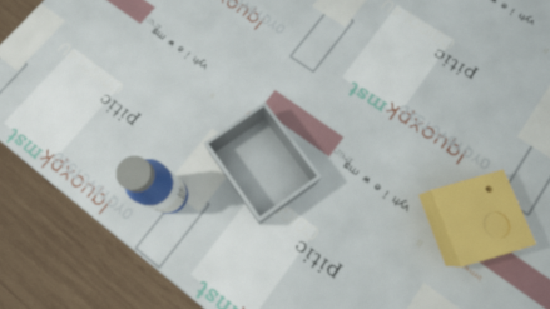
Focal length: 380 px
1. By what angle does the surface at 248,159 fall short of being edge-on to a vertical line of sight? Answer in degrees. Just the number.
90
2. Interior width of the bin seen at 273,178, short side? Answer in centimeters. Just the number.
7.5
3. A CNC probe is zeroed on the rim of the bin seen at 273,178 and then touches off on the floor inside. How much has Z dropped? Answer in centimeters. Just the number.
4.2
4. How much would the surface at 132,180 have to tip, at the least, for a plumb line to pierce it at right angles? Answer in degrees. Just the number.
0
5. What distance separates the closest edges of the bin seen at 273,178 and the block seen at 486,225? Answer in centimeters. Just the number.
11.9
